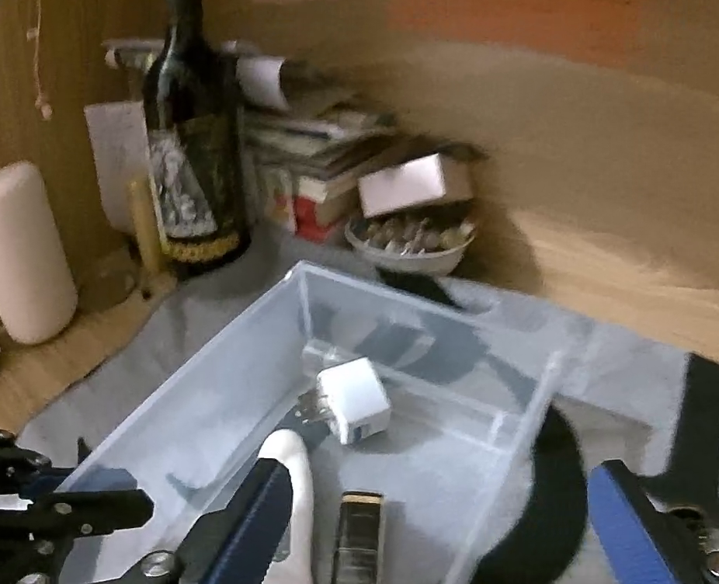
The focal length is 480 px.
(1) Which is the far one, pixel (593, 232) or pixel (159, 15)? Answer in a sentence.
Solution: Pixel (159, 15) sits farther back.
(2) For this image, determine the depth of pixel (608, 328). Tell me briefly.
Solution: 339mm or so.
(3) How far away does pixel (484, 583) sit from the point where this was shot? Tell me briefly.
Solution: Maybe 191mm.
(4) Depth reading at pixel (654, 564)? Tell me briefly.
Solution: Roughly 63mm.
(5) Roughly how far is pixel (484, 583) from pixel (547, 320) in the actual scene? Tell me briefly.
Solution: Best guess: 218mm.
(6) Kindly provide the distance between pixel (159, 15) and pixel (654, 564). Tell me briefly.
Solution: Approximately 582mm.
